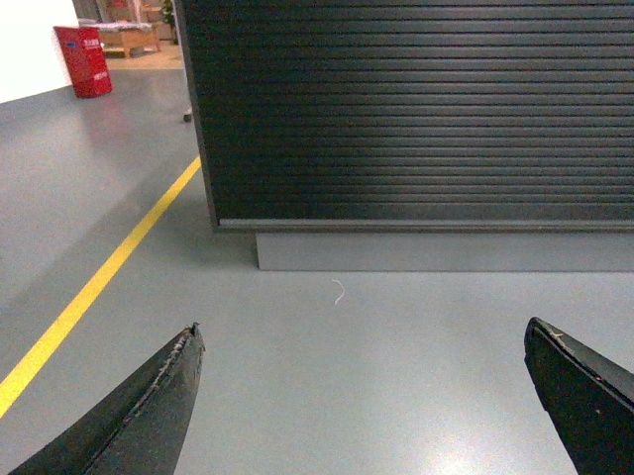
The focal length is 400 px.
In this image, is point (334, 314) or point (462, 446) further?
point (334, 314)

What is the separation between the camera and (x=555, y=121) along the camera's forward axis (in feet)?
2.816

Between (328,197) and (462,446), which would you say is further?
(328,197)

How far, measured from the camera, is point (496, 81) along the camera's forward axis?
81.3cm

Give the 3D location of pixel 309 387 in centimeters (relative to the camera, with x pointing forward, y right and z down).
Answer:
(78.6, -3.3, 28.0)

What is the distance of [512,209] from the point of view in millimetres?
956

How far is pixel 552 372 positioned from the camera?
8.8 cm

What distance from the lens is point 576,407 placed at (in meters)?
0.082

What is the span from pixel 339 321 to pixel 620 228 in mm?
730

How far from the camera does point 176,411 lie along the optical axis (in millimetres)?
86

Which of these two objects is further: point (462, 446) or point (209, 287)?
point (209, 287)

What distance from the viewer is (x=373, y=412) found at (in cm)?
74.0

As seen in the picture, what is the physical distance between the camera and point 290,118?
85.8 centimetres

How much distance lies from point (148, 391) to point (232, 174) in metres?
0.887

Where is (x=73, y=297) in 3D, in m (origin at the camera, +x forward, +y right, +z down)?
(1.033, -0.658, 0.135)

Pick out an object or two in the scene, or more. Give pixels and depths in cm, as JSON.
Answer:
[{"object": "checkout", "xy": [416, 110], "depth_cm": 84.6}]

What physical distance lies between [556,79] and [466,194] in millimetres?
293

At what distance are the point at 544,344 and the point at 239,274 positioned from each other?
1059 mm
